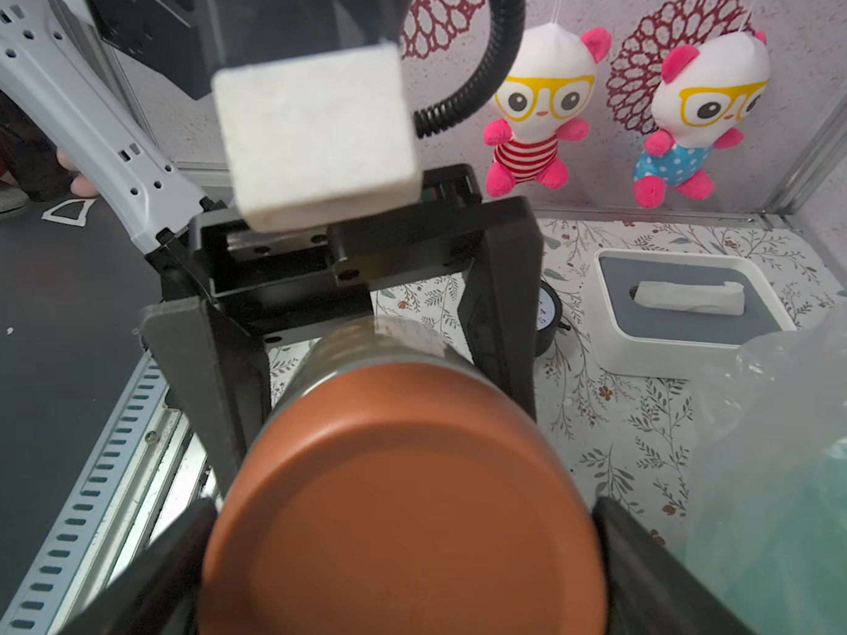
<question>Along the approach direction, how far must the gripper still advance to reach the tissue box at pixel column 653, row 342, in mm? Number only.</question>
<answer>283</answer>
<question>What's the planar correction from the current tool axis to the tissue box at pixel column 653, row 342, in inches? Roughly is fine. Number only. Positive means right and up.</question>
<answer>+10, -5</answer>
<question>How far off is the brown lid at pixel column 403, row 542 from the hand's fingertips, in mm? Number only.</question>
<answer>21</answer>
